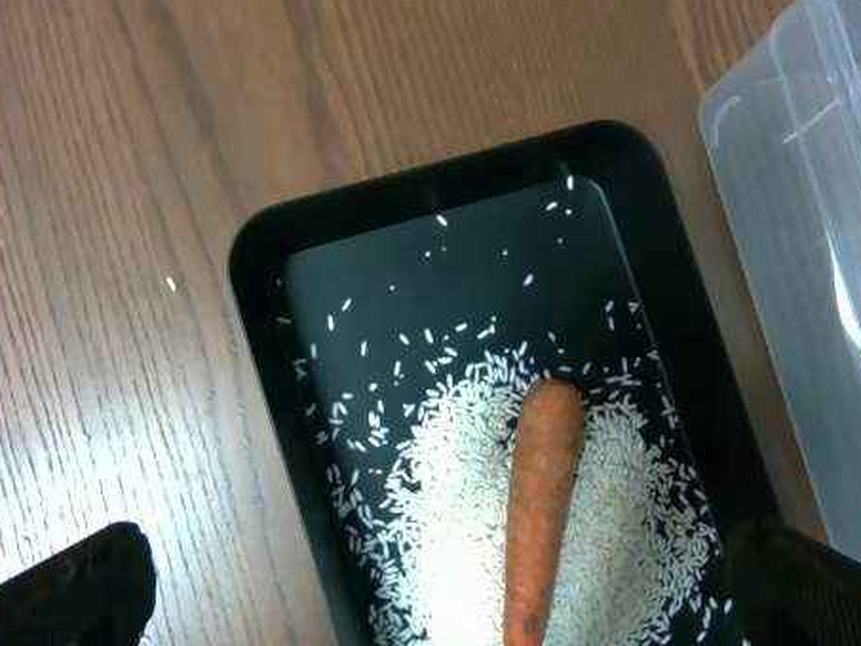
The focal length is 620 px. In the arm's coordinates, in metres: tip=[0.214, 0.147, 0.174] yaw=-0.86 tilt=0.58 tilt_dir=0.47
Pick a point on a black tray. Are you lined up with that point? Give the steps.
Black tray: at (352, 242)
Going straight down, the gripper lands at: (369, 455)
Error right in the picture ≈ -0.009 m
Error up in the picture ≈ 0.095 m
Picture right, in the arm's axes = (cos(yaw), sin(yaw)) = (cos(-0.86), sin(-0.86)) = (0.652, -0.758)
Picture up, in the arm's axes = (-sin(yaw), cos(yaw)) = (0.758, 0.652)
Move = error right * picture right + error up * picture up = -0.009 * (0.652, -0.758) + 0.095 * (0.758, 0.652) = (0.066, 0.069) m
New position = tip + move = (0.214, 0.147) + (0.066, 0.069) = (0.280, 0.216) m
Distance to move = sqrt(0.066^2 + 0.069^2) = 0.095 m
Lined up (within 0.02 m)? 0.095 >= 0.02, so no
